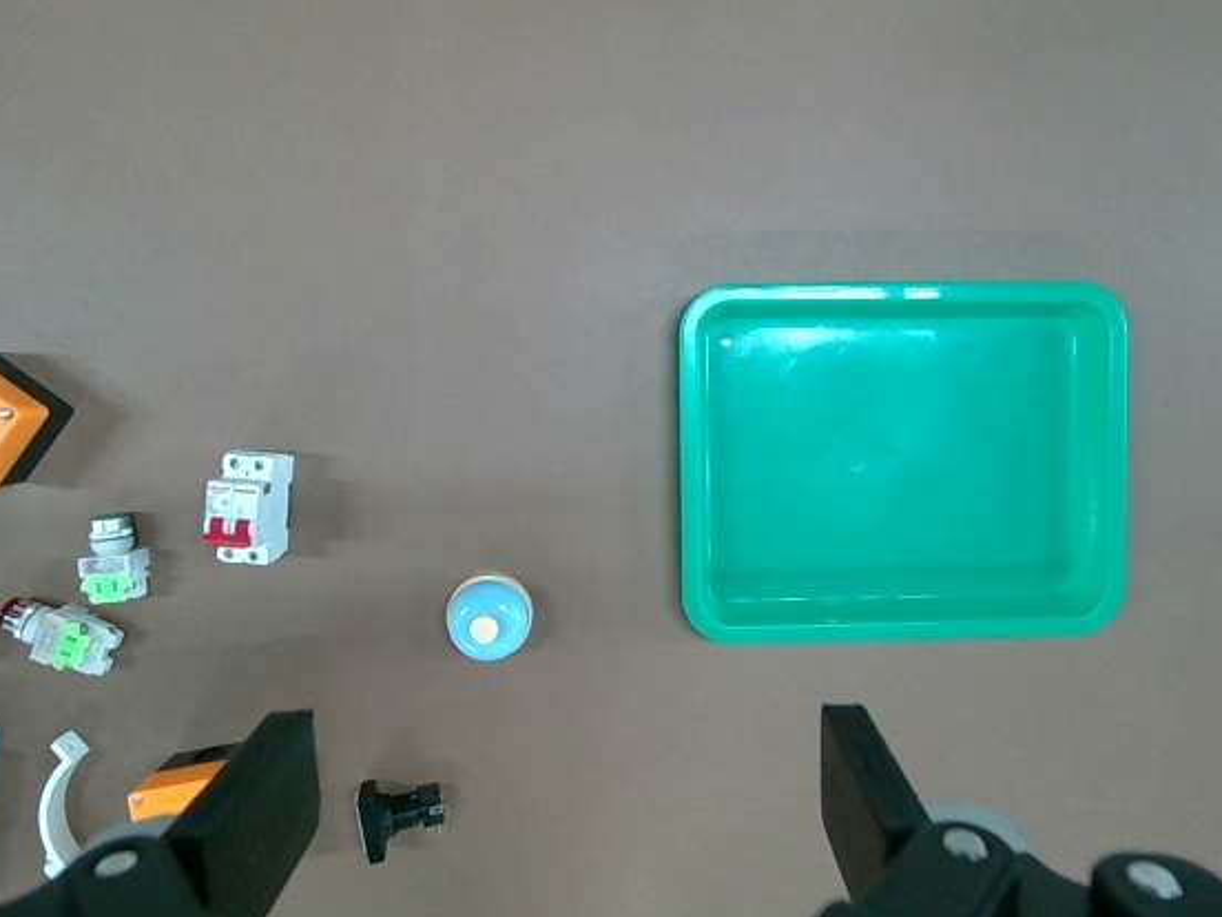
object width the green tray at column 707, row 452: 13.2 inches
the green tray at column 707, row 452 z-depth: 25.0 inches
